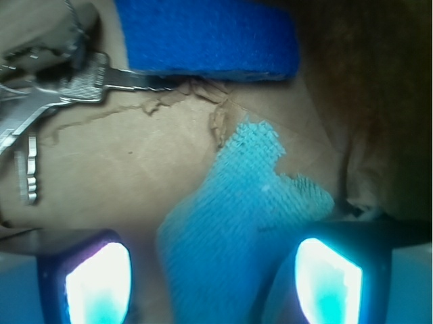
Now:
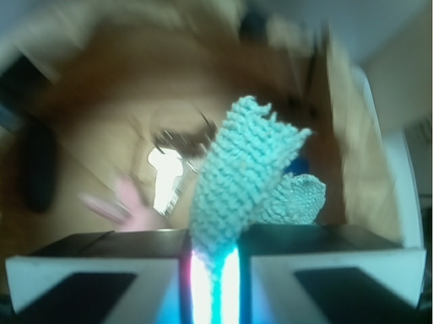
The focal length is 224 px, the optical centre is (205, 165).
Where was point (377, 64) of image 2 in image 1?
out of view
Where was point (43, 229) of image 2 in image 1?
out of view
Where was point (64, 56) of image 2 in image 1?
out of view
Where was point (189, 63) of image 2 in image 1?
out of view
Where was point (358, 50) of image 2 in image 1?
out of view
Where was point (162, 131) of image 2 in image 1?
out of view
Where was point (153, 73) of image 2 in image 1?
out of view
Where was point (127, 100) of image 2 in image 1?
out of view
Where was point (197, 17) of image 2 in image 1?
out of view
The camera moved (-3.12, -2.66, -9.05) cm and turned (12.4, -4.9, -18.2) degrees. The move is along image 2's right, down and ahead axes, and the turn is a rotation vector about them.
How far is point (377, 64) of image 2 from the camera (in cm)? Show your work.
Match in image 1: out of view, so can't triangulate
Depth: about 20.8 cm
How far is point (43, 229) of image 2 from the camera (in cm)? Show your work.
Match in image 1: out of view, so can't triangulate
Depth: about 17.8 cm
